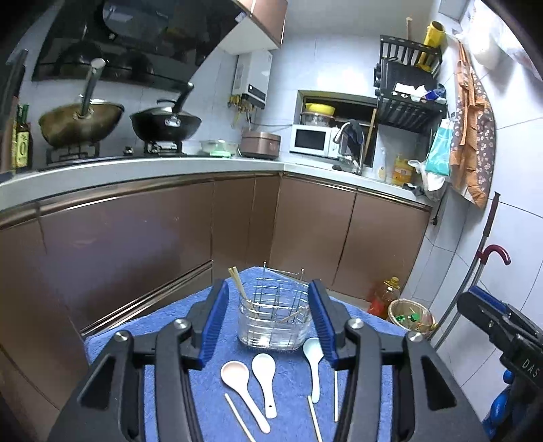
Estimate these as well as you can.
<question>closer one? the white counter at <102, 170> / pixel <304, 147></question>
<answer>The white counter at <102, 170>.</answer>
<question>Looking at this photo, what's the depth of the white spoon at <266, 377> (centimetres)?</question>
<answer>31.1 centimetres.</answer>
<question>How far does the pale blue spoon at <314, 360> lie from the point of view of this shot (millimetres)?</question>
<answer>357 millimetres.</answer>
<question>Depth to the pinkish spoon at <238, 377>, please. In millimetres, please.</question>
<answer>298 millimetres.</answer>
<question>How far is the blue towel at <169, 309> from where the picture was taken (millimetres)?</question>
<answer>446 millimetres.</answer>
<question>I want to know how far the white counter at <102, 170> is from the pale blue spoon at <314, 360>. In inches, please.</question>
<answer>23.2 inches.</answer>
